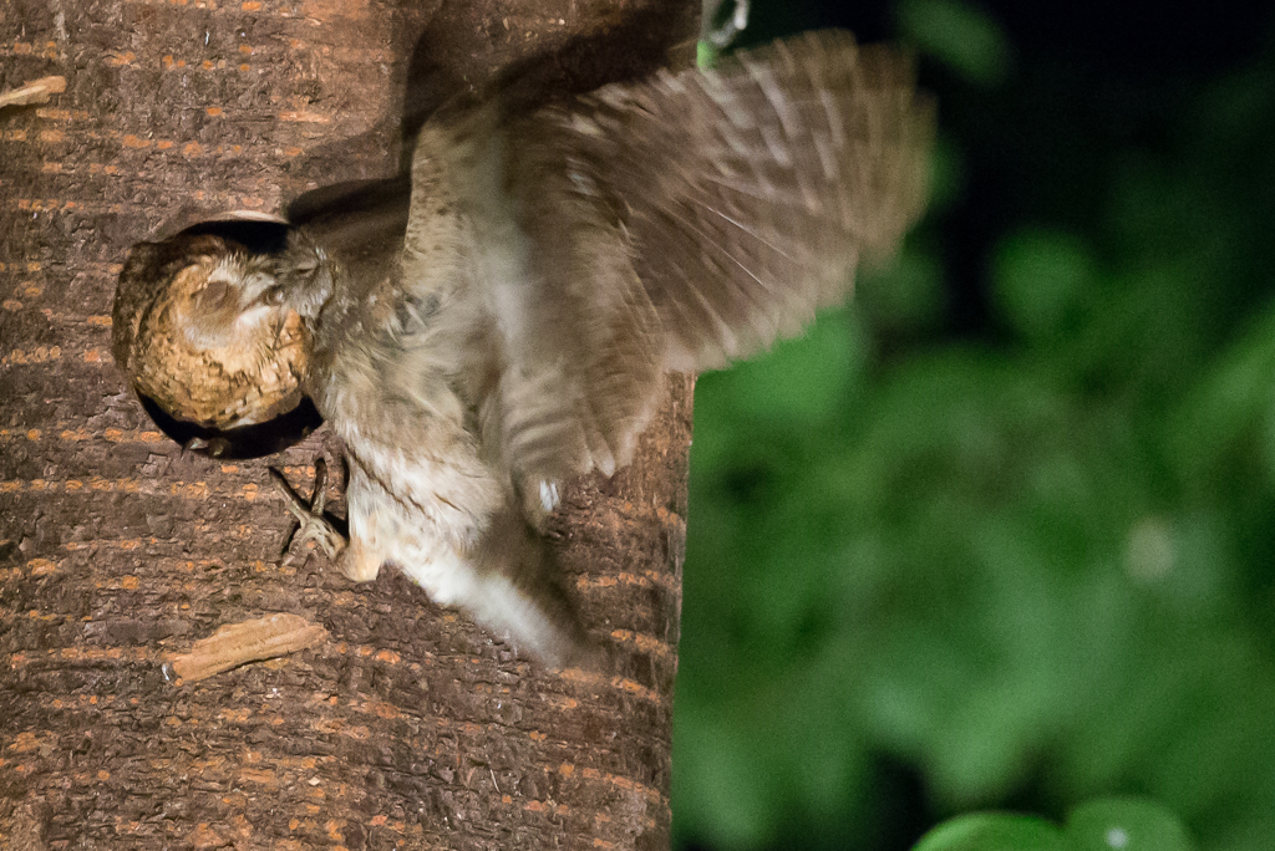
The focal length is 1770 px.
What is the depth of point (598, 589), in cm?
52.2
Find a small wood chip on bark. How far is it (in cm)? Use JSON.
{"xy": [247, 645], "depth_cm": 47.7}
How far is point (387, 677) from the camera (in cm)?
48.1
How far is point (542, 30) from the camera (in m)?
0.51
